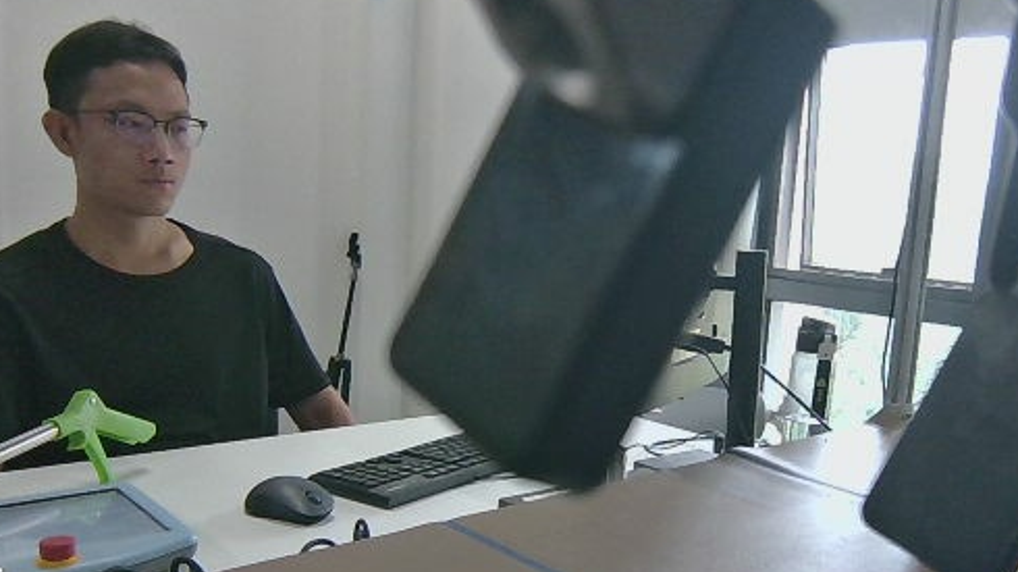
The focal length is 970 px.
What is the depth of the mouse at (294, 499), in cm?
107.2
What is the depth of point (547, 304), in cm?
11.4
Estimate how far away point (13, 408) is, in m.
1.31
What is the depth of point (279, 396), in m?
1.61
